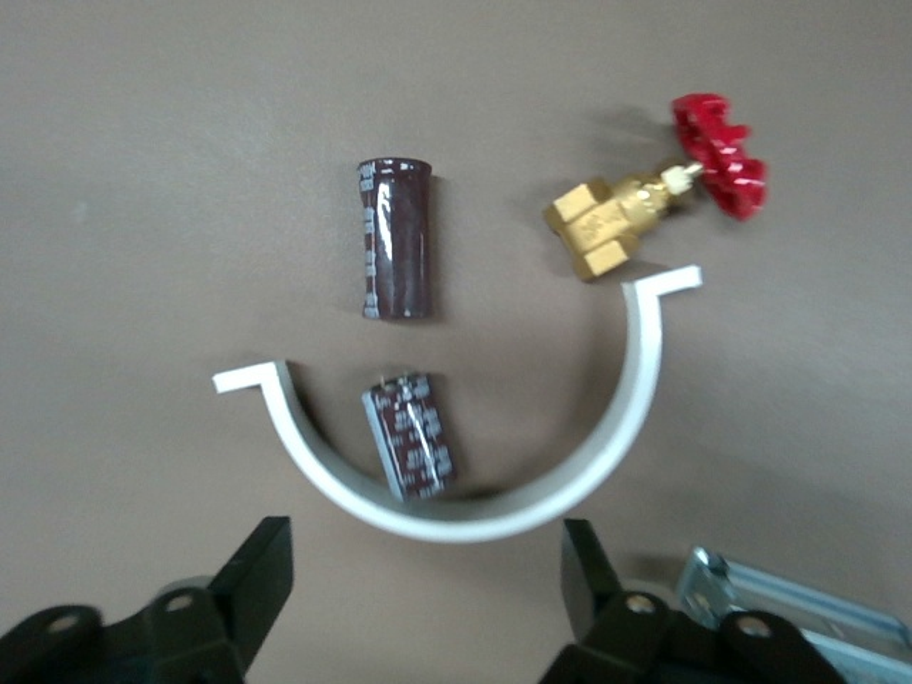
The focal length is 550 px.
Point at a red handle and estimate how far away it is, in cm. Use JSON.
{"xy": [733, 177], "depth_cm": 19.2}
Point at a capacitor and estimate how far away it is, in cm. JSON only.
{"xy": [403, 416], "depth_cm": 22.5}
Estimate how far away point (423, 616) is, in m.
0.26
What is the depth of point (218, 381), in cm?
22.0
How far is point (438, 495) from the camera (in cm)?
24.9
